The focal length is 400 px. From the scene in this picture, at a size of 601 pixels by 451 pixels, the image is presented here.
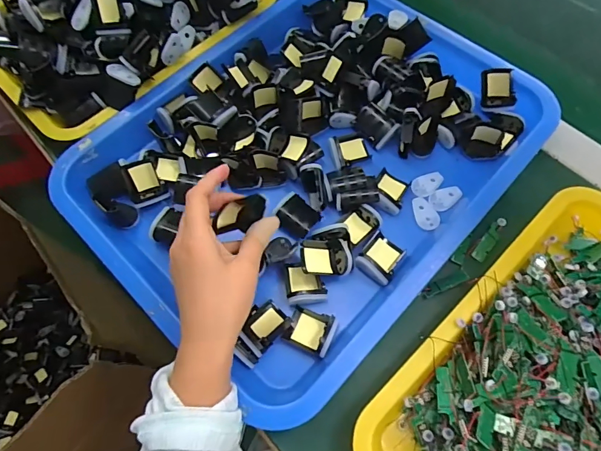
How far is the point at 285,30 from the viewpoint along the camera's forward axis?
0.480 metres

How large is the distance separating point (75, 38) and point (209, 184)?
287 millimetres

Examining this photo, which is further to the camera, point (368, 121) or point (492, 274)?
point (368, 121)

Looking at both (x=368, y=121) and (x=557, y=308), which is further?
(x=368, y=121)

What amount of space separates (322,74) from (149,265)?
0.279 meters

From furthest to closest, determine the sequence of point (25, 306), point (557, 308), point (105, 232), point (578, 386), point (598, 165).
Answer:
point (25, 306)
point (598, 165)
point (105, 232)
point (557, 308)
point (578, 386)

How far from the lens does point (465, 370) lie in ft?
1.030

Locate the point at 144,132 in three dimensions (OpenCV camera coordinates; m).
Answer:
(-0.167, -0.101, 0.428)

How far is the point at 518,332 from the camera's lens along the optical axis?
12.64 inches

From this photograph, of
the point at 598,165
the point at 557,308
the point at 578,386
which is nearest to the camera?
the point at 578,386

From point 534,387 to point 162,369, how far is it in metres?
0.285

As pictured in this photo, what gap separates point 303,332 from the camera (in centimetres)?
35.6

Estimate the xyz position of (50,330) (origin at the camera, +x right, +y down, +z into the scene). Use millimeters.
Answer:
(-609, 256, 996)

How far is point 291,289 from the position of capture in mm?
371

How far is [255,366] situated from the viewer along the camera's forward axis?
13.49 inches

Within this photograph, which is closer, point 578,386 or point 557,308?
point 578,386

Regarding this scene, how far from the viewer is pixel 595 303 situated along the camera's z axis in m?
0.331

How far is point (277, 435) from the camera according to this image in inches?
13.23

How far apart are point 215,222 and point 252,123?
0.488 ft

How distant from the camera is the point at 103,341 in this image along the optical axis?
1.782 ft

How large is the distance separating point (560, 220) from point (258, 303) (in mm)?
299

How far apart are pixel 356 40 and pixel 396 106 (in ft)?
0.313

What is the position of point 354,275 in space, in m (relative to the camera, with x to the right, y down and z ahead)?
(0.051, 0.047, 0.378)
